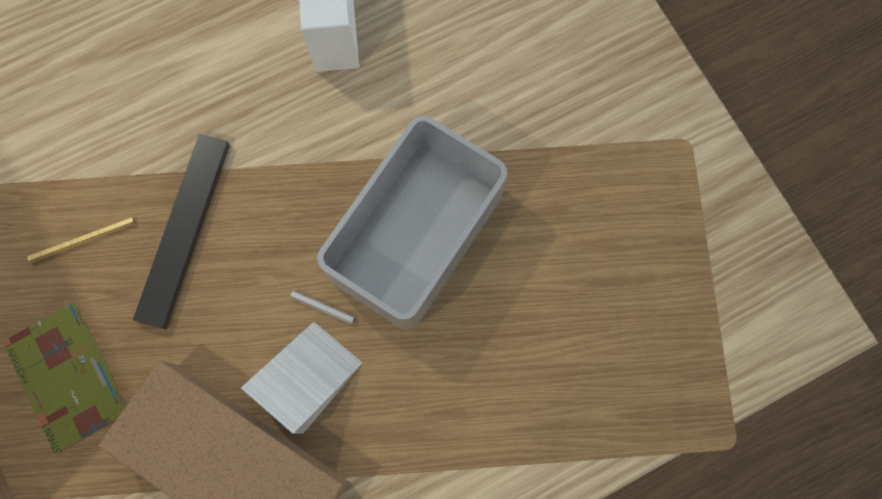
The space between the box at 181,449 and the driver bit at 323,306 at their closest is 78mm.
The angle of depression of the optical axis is 77°.
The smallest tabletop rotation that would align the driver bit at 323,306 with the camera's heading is 67°.
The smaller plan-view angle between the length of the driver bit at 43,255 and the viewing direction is 68°.
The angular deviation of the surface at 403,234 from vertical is 90°.
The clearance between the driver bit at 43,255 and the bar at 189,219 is 24mm.
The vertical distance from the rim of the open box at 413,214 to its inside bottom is 45mm.
